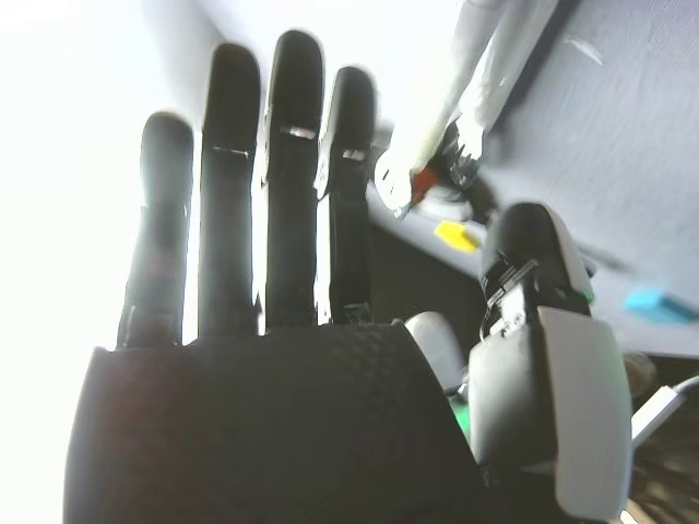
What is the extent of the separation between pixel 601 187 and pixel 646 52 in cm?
10.7

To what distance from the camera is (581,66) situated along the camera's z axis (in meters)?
0.146

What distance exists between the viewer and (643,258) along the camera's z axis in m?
0.266

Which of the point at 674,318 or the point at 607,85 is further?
the point at 674,318

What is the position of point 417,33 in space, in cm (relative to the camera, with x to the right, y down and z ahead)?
(3.8, -14.1, 19.3)

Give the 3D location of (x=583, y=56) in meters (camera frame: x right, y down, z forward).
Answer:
(0.099, -0.096, 0.141)

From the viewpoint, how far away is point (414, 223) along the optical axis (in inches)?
23.42

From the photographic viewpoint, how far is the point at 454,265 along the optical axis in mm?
736

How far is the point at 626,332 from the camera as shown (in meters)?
0.486

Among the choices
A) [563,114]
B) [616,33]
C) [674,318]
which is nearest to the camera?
[616,33]

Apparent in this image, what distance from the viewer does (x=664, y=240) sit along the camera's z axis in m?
0.229

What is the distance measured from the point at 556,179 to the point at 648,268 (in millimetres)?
123

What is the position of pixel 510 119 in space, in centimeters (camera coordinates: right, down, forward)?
(9.8, -9.9, 21.0)

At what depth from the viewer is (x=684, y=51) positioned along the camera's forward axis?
115mm

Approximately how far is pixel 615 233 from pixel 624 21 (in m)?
0.177

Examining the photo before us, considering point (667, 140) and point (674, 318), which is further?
point (674, 318)

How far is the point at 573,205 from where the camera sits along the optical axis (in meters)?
0.255

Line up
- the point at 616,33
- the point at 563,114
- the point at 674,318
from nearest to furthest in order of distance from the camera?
the point at 616,33 → the point at 563,114 → the point at 674,318

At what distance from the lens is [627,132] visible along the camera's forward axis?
6.49 inches

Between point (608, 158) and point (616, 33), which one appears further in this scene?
point (608, 158)

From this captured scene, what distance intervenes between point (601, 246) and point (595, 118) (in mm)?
157

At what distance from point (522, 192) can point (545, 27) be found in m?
0.157

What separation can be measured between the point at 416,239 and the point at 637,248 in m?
0.476
